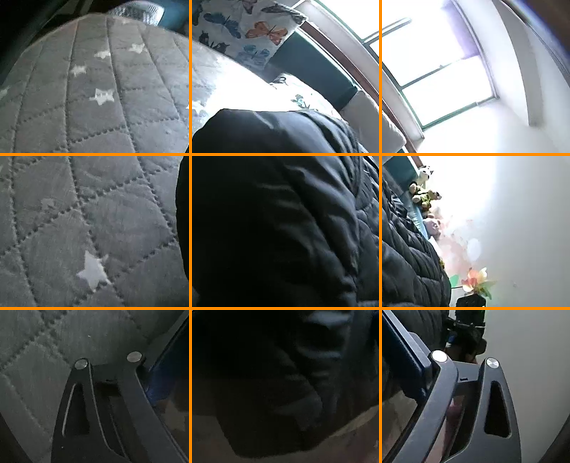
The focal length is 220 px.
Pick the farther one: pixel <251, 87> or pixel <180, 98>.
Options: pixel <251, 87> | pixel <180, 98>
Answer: pixel <251, 87>
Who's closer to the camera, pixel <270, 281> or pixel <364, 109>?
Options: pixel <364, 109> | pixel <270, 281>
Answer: pixel <270, 281>
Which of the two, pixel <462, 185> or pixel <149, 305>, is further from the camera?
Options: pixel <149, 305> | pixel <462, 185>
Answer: pixel <462, 185>
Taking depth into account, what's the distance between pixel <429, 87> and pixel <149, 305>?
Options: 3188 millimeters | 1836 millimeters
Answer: 3188 millimeters
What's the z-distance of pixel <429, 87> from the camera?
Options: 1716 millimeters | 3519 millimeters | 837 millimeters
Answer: 1716 millimeters
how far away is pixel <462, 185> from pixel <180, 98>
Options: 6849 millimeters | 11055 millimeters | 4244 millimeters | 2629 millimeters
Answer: 2629 millimeters
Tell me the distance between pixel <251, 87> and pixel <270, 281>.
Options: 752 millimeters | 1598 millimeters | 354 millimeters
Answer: 354 millimeters
